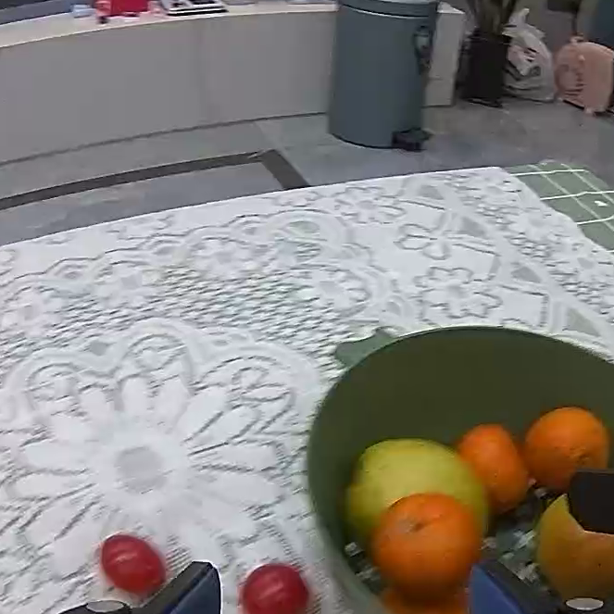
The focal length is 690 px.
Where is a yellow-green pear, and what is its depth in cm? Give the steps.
Location: (406, 474)
Edges: (346, 494), (479, 483)
Span in pixels = sqrt((479 - 346)**2 + (494 - 483)**2) = 133 px
True span ~ 6.3 cm
Depth = focal length * true span / span in pixels = 690 * 6.3 / 133 = 32.7 cm
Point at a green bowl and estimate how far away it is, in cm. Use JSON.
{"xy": [433, 367], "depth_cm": 35.2}
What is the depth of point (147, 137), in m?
1.612
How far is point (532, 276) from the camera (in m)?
0.544
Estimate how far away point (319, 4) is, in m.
1.584
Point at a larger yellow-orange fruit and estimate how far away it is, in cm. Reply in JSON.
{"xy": [591, 557], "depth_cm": 29.8}
